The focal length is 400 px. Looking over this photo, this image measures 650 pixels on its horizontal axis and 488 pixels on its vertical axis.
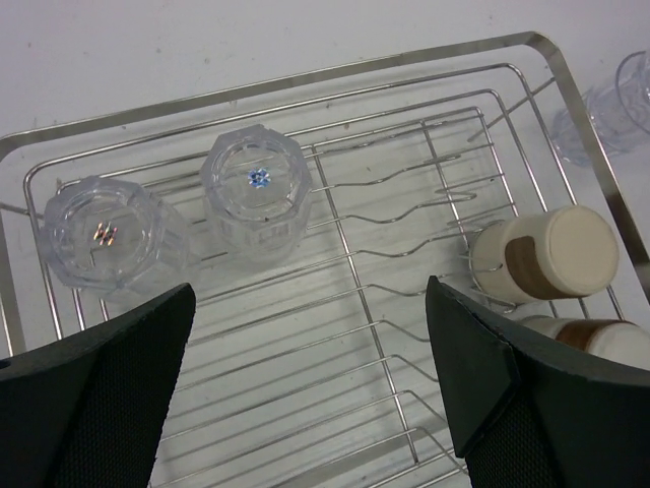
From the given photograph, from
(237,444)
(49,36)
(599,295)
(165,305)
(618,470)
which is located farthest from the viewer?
(599,295)

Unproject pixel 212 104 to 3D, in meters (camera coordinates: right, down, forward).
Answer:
(-0.076, -0.092, 0.252)

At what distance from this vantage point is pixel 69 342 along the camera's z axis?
0.095 m

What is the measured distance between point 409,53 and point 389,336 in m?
0.227

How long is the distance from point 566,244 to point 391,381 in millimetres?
176

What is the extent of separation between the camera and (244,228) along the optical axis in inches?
9.16

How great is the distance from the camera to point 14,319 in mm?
213

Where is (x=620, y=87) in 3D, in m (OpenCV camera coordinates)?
(0.248, -0.137, 0.336)

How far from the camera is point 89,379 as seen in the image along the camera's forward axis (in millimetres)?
85

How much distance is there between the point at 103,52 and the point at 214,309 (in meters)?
0.250

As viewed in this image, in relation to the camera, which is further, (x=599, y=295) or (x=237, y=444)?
(x=599, y=295)

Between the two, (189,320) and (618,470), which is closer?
(618,470)

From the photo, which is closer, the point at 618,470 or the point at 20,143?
the point at 618,470

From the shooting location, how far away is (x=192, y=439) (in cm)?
30.8

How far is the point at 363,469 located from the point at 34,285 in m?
0.303

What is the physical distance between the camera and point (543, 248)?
27.0cm

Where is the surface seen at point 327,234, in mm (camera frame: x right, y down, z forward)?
(-3, -12, 354)

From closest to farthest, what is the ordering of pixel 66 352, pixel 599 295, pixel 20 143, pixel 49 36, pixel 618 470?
pixel 618 470
pixel 66 352
pixel 20 143
pixel 49 36
pixel 599 295

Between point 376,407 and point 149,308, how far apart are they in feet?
0.867

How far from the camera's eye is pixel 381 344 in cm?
34.6

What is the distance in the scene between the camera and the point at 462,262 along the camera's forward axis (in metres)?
0.372

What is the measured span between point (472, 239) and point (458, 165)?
7.5 cm

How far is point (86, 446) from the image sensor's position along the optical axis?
84mm
